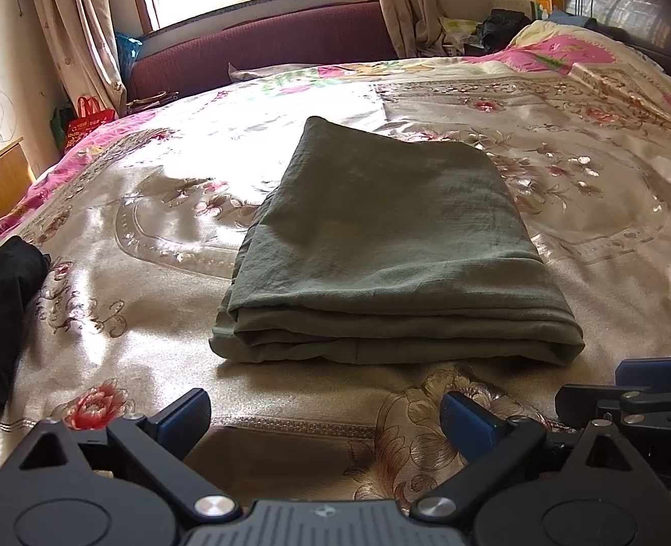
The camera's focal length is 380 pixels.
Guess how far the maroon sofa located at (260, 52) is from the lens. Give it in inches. 74.6
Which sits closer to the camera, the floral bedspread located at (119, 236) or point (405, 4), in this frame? floral bedspread located at (119, 236)
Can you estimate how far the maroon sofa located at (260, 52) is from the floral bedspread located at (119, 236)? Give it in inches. 77.0
